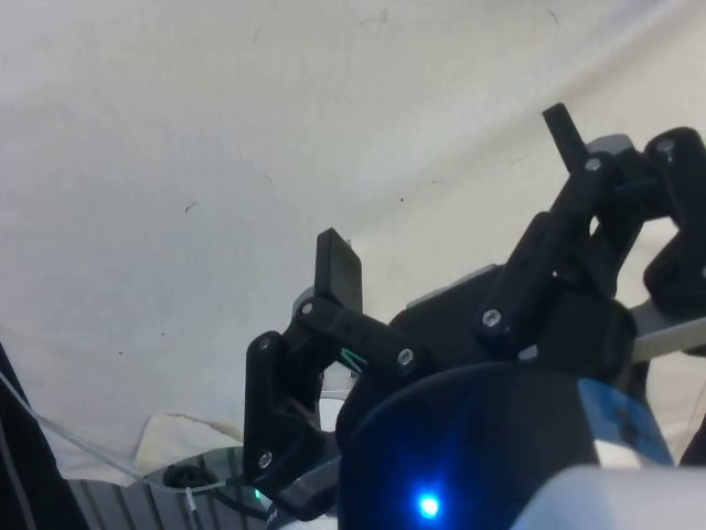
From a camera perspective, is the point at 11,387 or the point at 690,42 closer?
the point at 690,42

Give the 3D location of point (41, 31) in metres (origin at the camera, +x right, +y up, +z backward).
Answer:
(-0.243, 0.190, -0.524)

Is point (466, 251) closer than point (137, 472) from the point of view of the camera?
Yes

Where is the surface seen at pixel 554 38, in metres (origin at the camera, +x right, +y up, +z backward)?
(0.157, 0.189, -0.536)

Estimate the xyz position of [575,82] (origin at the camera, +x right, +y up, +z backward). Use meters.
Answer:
(0.182, 0.161, -0.560)

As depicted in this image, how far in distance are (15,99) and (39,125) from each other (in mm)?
26

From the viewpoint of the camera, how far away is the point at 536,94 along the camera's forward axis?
1.855 ft

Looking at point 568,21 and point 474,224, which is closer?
point 568,21

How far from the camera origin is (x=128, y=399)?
2.624ft

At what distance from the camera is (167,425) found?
32.55 inches

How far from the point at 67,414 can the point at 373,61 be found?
0.566 metres

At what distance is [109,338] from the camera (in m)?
0.736

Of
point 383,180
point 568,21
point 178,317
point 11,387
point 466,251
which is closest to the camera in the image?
point 568,21

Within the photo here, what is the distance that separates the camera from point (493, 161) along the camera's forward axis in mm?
605

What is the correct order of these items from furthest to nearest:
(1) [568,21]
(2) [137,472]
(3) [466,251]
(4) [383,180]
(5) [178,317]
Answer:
(2) [137,472] → (5) [178,317] → (3) [466,251] → (4) [383,180] → (1) [568,21]

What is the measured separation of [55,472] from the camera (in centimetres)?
88.6

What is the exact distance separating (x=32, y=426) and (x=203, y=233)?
0.380 metres

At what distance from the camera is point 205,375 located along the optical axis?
777 mm

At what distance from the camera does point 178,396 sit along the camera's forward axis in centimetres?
80.0

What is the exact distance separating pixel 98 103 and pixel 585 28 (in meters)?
0.398

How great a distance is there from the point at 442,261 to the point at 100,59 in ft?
1.175

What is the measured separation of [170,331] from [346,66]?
13.91 inches

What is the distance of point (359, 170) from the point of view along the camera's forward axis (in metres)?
0.608
